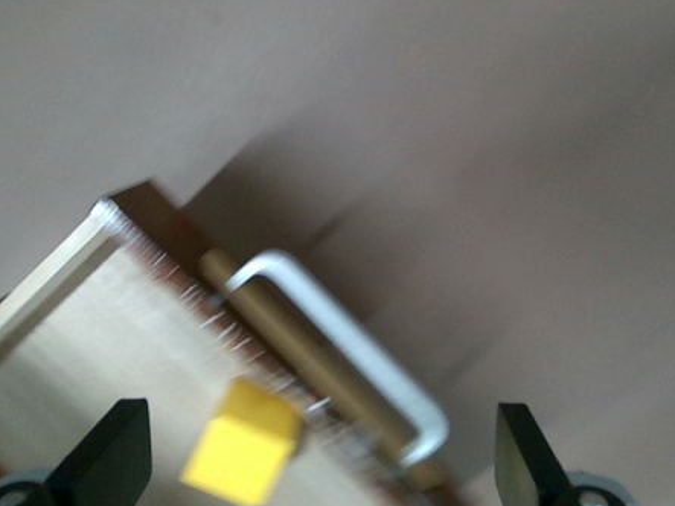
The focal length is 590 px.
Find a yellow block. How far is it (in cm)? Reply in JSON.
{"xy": [244, 451], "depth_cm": 35.7}
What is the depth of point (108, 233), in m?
0.365
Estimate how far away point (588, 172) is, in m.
0.473
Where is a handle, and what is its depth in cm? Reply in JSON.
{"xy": [275, 265], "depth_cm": 34.6}
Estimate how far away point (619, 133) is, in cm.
46.5
